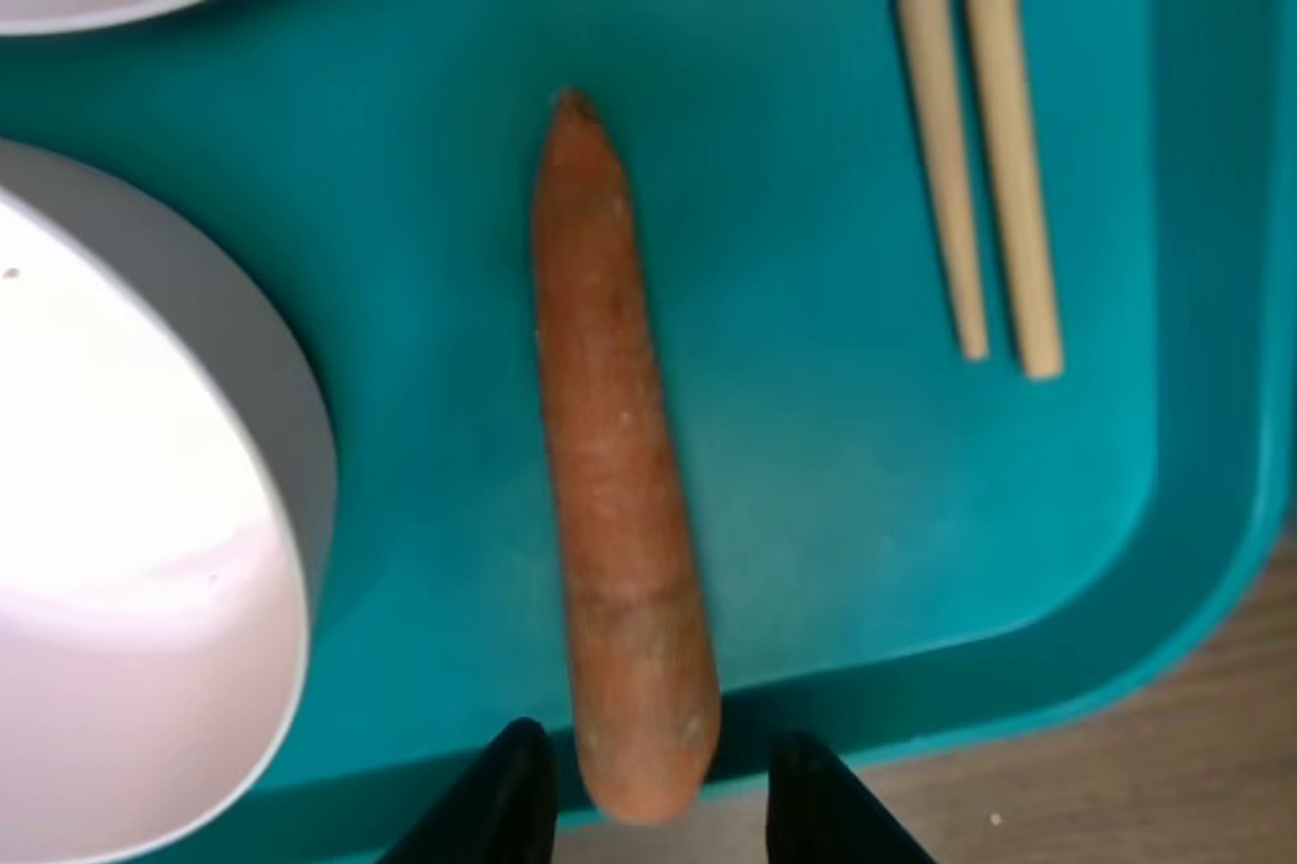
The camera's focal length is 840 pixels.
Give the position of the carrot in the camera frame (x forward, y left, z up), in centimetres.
(14.0, 0.5, -2.7)
